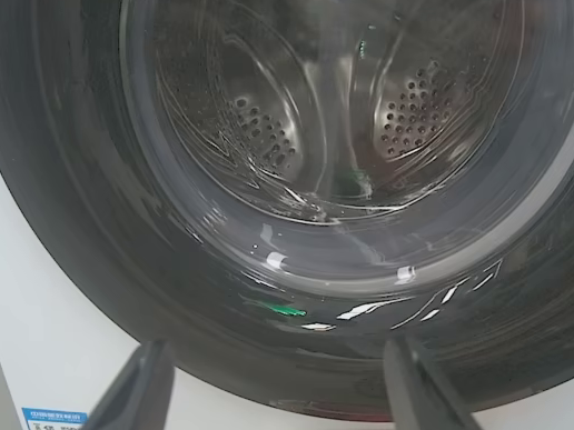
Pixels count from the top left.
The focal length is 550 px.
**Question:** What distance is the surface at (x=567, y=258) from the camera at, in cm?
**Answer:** 39.7 centimeters

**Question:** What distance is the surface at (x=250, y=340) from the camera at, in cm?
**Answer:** 44.8 centimeters

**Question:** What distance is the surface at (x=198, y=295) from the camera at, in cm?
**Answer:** 43.8 centimeters

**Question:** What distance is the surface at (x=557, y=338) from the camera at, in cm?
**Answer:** 39.9 centimeters

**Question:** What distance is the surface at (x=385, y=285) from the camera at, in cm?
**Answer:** 44.8 centimeters

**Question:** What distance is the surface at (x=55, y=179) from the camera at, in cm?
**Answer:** 39.6 centimeters

